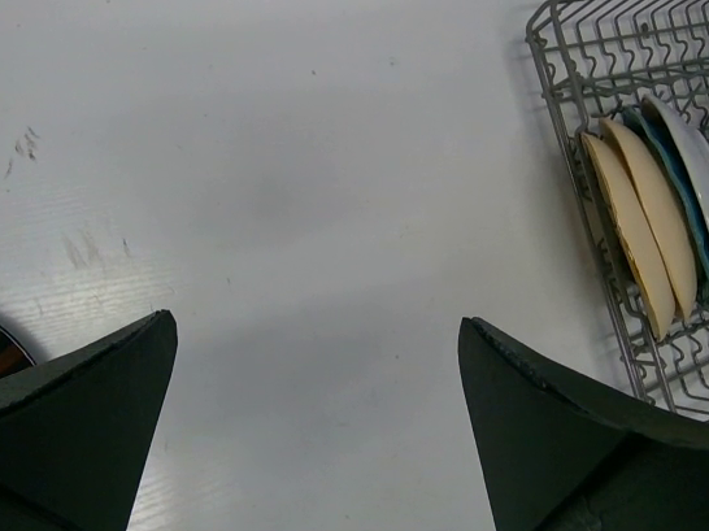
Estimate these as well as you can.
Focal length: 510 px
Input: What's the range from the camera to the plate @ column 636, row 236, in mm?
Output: Approx. 377 mm
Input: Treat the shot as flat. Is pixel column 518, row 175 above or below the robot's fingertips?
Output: Above
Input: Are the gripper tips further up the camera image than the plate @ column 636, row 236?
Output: No
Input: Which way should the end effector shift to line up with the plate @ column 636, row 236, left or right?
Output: Right
